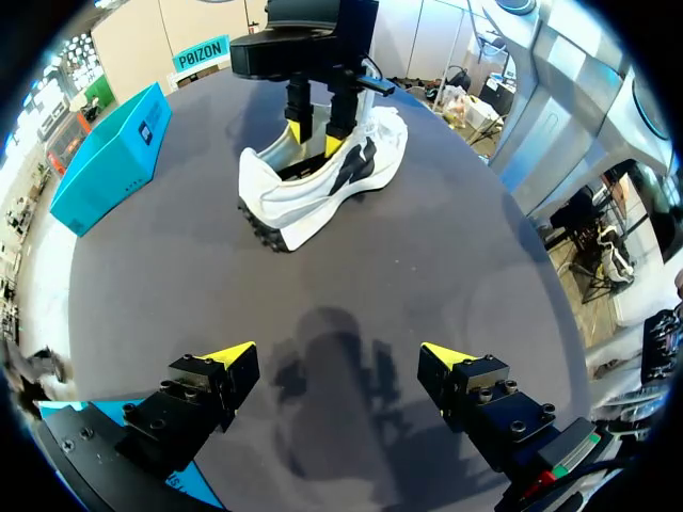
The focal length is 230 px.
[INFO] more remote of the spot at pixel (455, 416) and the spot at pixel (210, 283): the spot at pixel (210, 283)
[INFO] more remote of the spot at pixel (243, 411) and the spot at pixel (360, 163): the spot at pixel (360, 163)
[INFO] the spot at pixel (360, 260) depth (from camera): 27 centimeters
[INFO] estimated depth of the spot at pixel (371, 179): 29 centimeters
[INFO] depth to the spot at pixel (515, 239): 29 centimeters
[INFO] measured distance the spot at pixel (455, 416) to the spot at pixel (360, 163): 26 centimeters
